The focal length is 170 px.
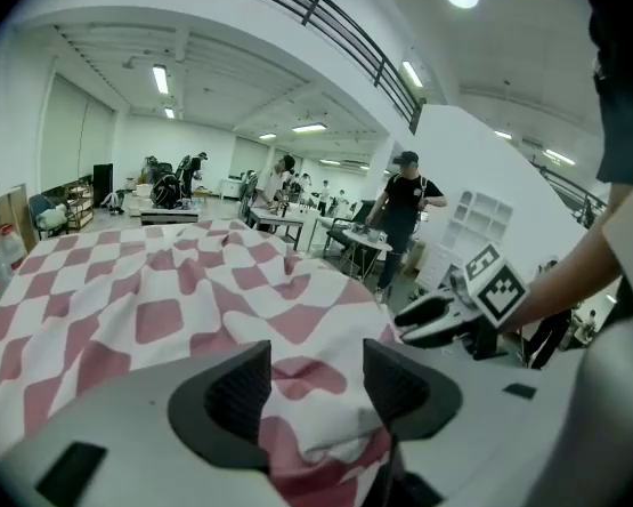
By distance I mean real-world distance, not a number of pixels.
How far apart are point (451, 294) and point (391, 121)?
360.0 cm

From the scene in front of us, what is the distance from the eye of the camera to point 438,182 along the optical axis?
9.263 feet

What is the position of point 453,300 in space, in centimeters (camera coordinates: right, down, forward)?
(20.3, 7.0, 20.9)

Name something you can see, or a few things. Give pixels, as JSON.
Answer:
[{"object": "tablecloth", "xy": [298, 389]}]

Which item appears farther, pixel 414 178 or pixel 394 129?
pixel 394 129

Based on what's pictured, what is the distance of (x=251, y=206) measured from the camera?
240.4 centimetres

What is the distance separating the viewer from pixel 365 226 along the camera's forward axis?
1692mm

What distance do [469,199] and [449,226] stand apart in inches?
24.61

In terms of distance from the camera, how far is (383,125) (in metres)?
2.493

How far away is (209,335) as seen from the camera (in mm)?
205

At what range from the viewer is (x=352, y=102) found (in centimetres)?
204.8

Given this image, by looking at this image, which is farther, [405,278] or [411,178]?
[405,278]

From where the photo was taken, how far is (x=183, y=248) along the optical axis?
1.238ft

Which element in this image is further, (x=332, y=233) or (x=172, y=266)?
(x=332, y=233)

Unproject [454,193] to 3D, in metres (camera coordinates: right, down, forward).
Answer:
(2.576, -1.142, 2.606)

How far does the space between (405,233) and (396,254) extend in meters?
0.252

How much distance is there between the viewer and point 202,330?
207 millimetres

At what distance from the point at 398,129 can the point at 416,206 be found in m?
2.396
